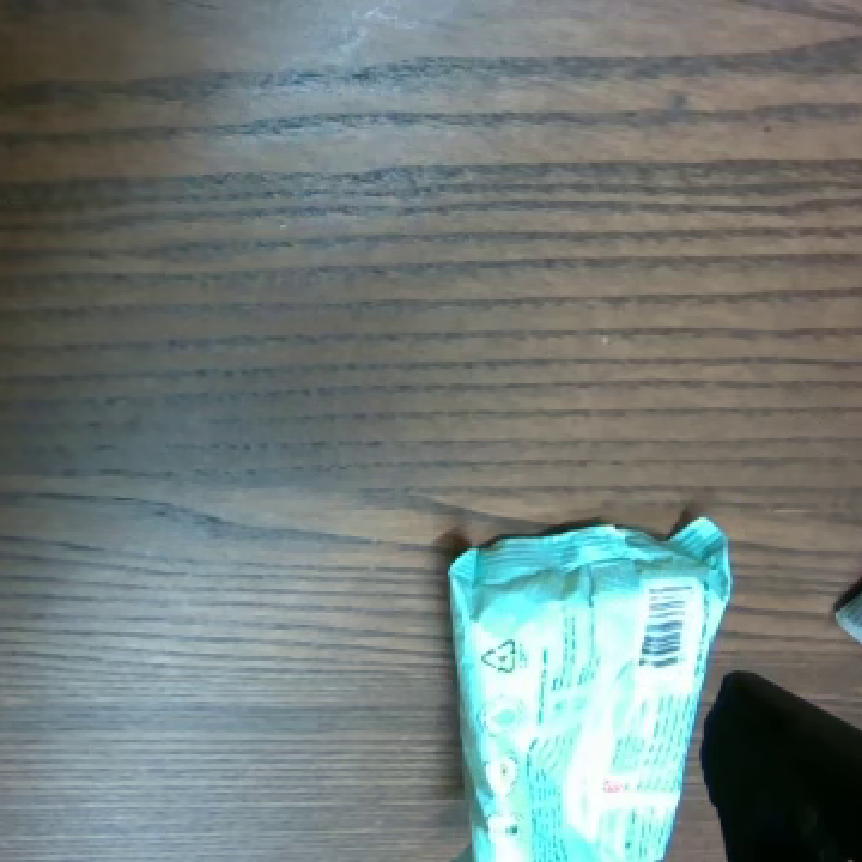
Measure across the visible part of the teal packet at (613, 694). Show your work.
Real size ≈ 6.8 cm
Endpoints: (460, 705), (699, 689)
Apparent size = √((699 − 460)² + (705 − 689)²) = 240 px
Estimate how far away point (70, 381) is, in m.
0.174
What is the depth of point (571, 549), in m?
0.208
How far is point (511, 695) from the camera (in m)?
0.201
